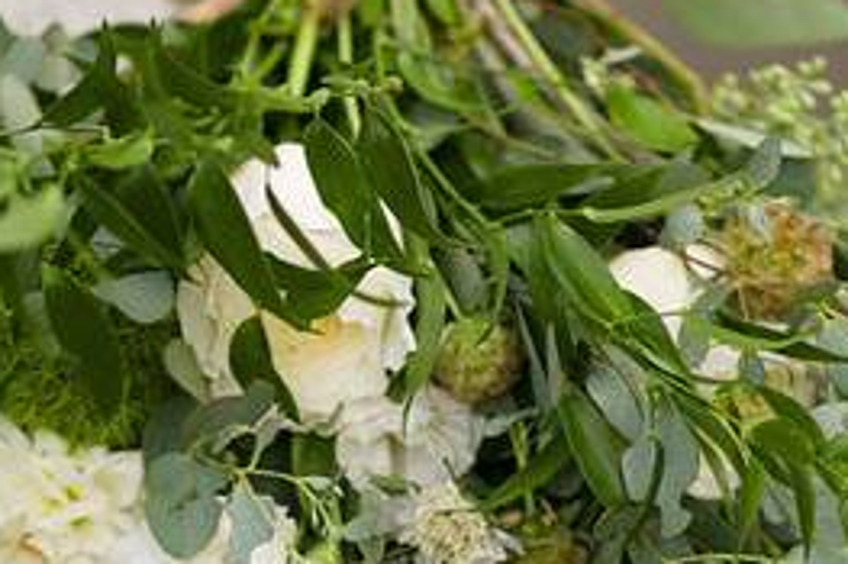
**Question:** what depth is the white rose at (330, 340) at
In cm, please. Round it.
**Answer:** 84 cm.

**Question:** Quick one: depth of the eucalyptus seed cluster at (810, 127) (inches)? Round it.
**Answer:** 37 in.

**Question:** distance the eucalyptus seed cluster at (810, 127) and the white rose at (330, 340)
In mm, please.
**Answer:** 182 mm.

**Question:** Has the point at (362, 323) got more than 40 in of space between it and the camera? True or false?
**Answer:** False.

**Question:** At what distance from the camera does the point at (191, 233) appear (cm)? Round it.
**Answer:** 82 cm.

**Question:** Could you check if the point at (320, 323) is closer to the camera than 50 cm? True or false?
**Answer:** False.

